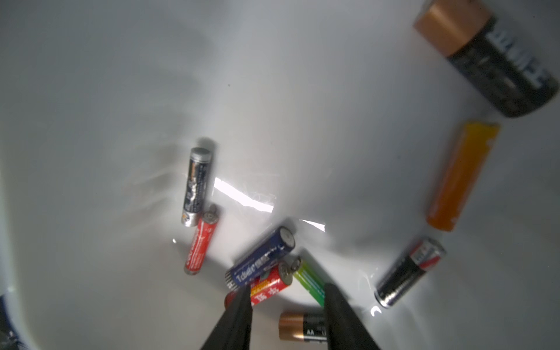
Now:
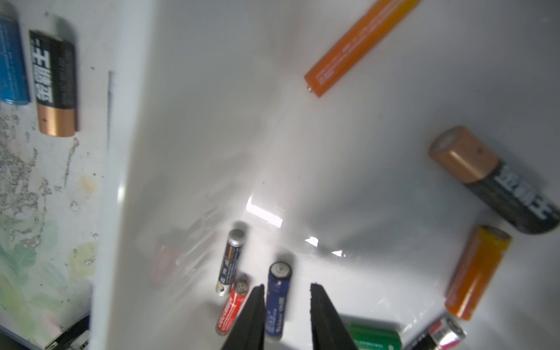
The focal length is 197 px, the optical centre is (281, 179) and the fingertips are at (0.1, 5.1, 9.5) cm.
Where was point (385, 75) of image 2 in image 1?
out of view
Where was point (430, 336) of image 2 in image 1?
[410, 258]
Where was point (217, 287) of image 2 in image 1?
[183, 217]
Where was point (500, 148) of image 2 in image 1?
[497, 7]
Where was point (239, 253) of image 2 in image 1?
[204, 173]
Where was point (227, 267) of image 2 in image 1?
[192, 189]
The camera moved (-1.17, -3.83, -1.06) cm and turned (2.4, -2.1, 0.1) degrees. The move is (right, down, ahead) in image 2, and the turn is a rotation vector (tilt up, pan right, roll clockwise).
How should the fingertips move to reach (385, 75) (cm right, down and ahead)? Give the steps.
In image 1: out of view, so can't triangulate
Depth ≈ 7.8 cm
Right of the camera ≈ 4.2 cm
Down from the camera ≈ -3.9 cm
From the fingertips = (right, down, depth) − fingertips = (4.2, -3.9, 7.8) − (0.1, 5.1, 9.5) = (4.1, -9.0, -1.7) cm
Would closing now pinch that exact spot? no
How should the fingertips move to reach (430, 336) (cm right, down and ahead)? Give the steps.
In image 1: (410, 258)
Lens distortion: small
Corrected for the turn = (410, 258) rotated by (-2.4, 2.1, -0.1) degrees = (423, 270)
Shift in y = 270 − 336 = -66 px
Pixels from centre = 270 − 179 = 91 px
Depth = (focal length × move down − pixels from centre × move ahead) / shift = (197 × (-3.83) − 91 × (-1.06)) / (-66) = (-754.51 − (-96.46)) / (-66) = -658.05 / (-66) = 10.0 cm
Right of the camera ≈ 7.6 cm
Down from the camera ≈ 7.4 cm
From the fingertips = (right, down, depth) − fingertips = (7.6, 7.4, 10.0) − (0.1, 5.1, 9.5) = (7.5, 2.3, 0.5) cm
Would closing now pinch that exact spot? no
